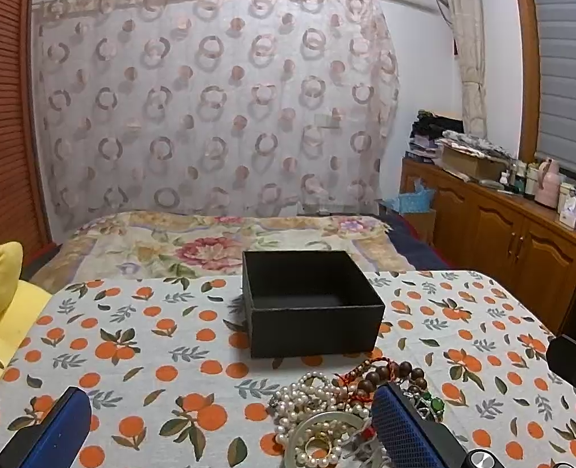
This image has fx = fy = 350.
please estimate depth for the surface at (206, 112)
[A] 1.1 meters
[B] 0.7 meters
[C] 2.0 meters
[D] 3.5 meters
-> C
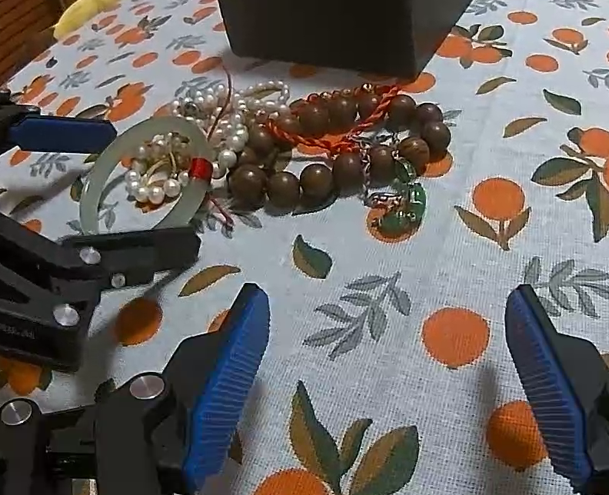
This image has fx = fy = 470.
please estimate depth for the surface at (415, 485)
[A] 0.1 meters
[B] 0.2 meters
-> A
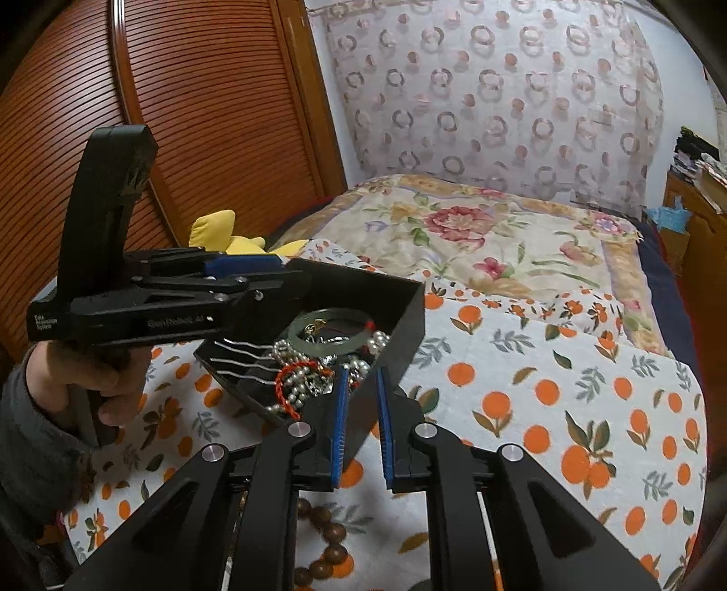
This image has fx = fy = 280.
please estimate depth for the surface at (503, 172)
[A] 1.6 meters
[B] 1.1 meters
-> A
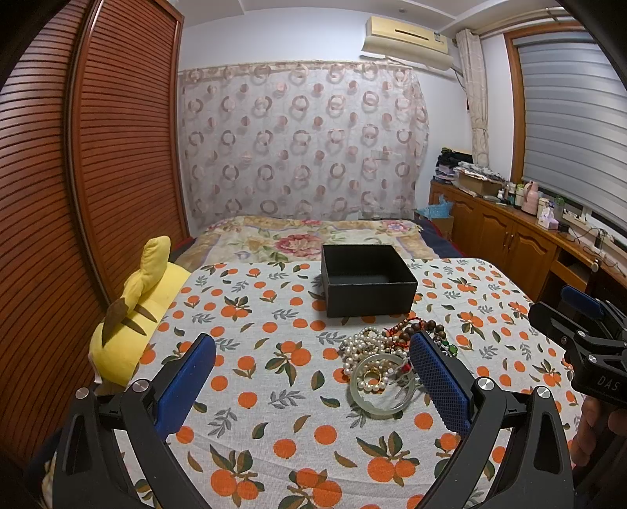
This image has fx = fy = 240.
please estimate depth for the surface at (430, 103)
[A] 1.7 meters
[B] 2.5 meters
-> A
